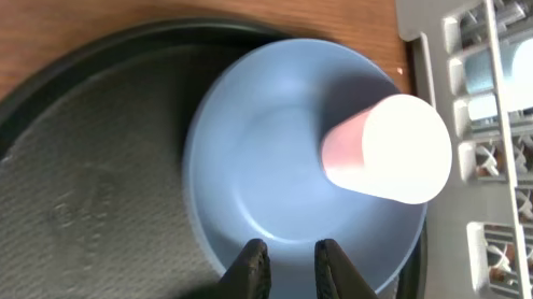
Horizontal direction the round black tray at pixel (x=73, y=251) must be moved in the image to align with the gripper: right.
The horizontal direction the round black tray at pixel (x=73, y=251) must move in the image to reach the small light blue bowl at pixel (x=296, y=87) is right.
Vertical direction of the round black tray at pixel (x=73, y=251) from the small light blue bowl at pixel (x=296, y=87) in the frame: down
